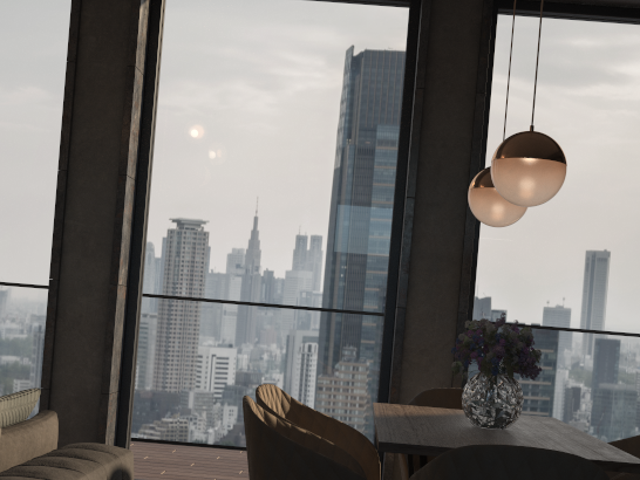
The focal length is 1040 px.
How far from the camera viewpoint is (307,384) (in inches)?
232

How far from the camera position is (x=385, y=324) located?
5859 mm

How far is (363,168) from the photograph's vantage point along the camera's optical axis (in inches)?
235

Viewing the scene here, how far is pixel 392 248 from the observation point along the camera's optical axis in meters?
5.89

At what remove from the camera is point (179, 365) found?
592 cm

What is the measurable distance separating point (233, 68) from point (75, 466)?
337cm

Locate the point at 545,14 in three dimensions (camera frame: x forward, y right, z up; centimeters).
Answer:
(601, 128, 128)

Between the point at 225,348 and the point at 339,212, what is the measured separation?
1.02 m

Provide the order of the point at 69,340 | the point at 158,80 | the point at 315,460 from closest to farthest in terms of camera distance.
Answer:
1. the point at 315,460
2. the point at 69,340
3. the point at 158,80

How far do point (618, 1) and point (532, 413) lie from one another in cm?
236

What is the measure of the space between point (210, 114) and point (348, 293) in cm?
130

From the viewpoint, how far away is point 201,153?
6020 millimetres

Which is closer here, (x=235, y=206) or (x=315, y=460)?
(x=315, y=460)

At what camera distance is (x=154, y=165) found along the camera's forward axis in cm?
602

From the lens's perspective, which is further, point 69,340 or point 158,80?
point 158,80

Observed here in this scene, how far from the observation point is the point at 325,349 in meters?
5.90

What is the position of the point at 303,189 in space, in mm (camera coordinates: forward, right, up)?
(5980, -97, 288)

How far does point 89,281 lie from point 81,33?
1366 mm

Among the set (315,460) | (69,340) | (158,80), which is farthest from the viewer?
(158,80)

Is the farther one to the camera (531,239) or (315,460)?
(531,239)

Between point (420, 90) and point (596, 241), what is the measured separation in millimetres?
1327

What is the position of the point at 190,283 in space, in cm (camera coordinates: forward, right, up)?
(596, -74, -26)

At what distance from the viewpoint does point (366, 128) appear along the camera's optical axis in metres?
6.00
